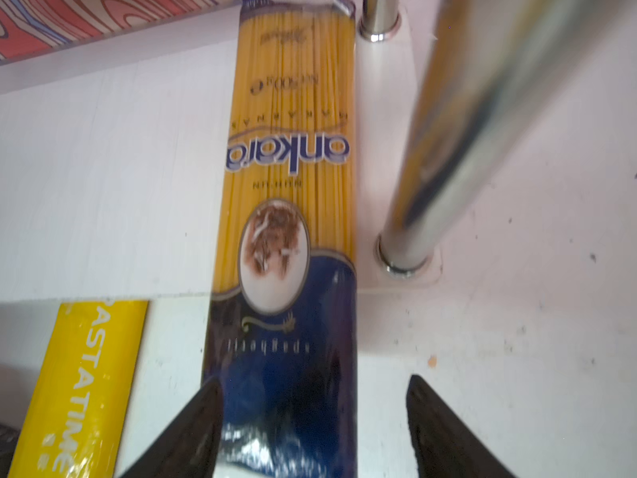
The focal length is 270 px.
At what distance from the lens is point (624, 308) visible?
7.15 inches

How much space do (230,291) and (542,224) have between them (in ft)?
0.738

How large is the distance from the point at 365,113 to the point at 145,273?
0.181 metres

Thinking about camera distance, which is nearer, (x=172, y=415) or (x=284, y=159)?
(x=284, y=159)

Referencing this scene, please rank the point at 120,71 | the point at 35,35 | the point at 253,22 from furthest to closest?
the point at 35,35, the point at 120,71, the point at 253,22

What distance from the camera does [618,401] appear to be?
0.170 meters

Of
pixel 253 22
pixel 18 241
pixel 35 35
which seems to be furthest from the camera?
pixel 35 35

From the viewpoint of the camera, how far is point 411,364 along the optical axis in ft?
0.645

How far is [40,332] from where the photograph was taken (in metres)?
0.261

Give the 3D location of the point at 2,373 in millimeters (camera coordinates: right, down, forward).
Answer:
(-315, 125, 258)

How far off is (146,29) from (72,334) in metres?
0.376

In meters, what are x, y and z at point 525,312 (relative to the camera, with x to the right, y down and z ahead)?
(0.144, 0.048, 0.191)

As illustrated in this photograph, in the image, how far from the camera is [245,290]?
138 mm

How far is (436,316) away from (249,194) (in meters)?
0.156

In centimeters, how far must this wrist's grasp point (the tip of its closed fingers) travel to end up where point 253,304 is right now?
5.4

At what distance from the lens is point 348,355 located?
131mm

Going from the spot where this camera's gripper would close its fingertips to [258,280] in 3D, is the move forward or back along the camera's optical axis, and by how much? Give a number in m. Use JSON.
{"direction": "forward", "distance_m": 0.043}

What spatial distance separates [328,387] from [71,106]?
31.4cm

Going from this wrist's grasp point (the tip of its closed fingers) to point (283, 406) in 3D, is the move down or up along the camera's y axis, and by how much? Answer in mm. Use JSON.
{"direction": "down", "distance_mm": 21}

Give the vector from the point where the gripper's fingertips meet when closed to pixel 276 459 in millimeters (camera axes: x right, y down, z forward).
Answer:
(-15, 40, 22)

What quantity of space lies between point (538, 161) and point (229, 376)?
26.2 centimetres

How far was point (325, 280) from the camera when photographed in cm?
13.7

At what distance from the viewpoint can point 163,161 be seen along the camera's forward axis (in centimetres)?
20.2

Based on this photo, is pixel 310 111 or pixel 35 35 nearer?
pixel 310 111

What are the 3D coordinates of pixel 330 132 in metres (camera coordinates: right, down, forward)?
(0.007, -0.058, 0.157)

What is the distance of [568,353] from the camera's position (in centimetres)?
18.1

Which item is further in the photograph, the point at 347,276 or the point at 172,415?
the point at 172,415
